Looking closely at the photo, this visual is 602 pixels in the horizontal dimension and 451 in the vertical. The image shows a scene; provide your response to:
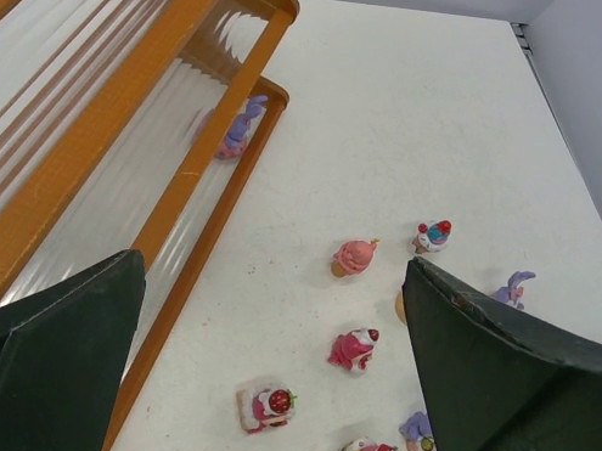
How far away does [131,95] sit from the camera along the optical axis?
25.3cm

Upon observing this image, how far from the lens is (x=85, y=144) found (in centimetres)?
23.7

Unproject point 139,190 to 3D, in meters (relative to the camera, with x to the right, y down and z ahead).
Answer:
(-0.127, -0.028, 0.372)

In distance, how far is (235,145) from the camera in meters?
0.56

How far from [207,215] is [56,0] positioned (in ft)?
1.01

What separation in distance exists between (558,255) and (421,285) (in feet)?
2.37

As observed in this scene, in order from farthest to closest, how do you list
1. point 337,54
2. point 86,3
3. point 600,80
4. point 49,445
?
1. point 600,80
2. point 337,54
3. point 86,3
4. point 49,445

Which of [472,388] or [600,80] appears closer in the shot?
[472,388]

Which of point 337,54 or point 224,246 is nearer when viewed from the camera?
point 224,246

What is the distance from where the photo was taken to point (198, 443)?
46.6 centimetres

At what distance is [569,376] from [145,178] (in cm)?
35.7

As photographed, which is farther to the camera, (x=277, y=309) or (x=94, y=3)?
(x=277, y=309)

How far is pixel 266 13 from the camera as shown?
51.8 cm

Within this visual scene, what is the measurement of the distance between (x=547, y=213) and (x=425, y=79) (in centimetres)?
29.5

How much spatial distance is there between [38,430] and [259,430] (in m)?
0.43

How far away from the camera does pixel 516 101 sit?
0.86 meters

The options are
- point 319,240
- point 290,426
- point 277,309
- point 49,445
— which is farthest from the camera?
point 319,240

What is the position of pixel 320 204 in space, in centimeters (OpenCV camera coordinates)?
(2.5, -2.7, 61.9)

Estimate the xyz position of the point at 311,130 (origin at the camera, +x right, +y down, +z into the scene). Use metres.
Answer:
(0.015, -0.131, 0.659)

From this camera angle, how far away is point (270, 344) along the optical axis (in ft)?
1.73

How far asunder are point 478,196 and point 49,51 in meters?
0.63

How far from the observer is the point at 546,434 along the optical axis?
68mm

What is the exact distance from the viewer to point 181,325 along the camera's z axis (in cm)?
50.0
